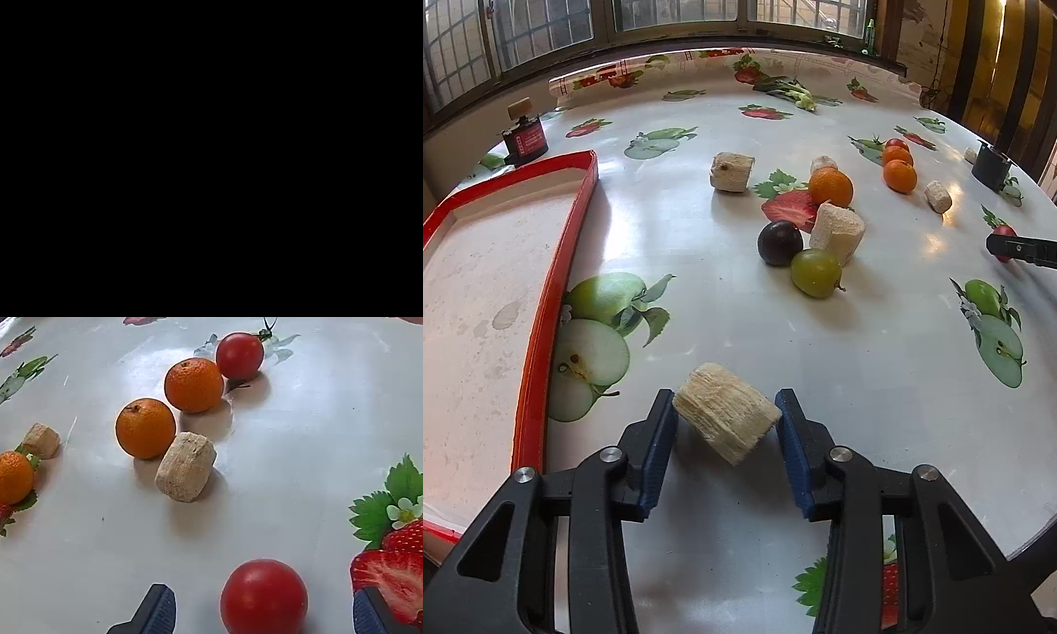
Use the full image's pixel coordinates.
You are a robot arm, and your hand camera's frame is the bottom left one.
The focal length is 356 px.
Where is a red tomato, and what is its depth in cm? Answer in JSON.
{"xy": [263, 603], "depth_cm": 11.0}
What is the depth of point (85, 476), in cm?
19.8
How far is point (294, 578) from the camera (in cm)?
11.7
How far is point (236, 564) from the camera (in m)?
0.15
